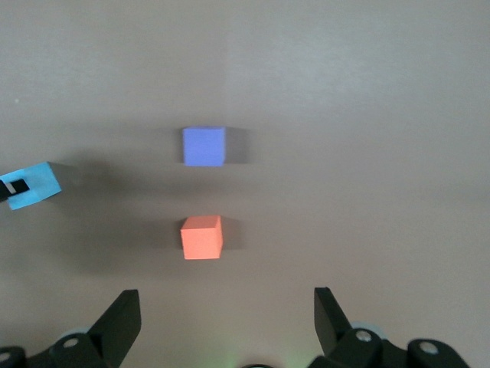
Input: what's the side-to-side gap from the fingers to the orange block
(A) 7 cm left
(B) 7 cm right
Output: A
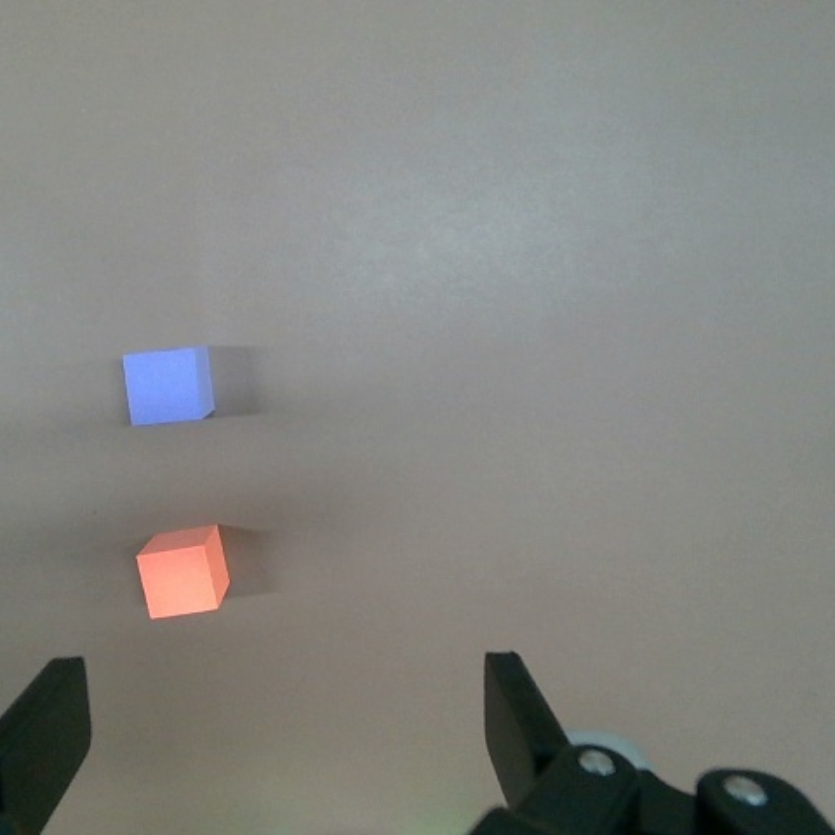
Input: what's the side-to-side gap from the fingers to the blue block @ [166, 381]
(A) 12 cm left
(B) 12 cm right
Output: A
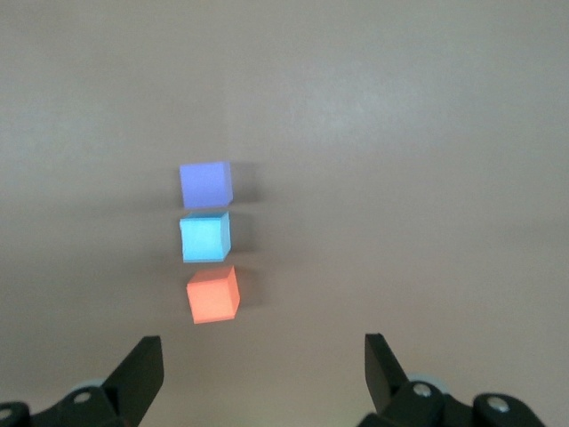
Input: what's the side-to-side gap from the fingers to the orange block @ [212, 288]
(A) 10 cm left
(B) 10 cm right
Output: A
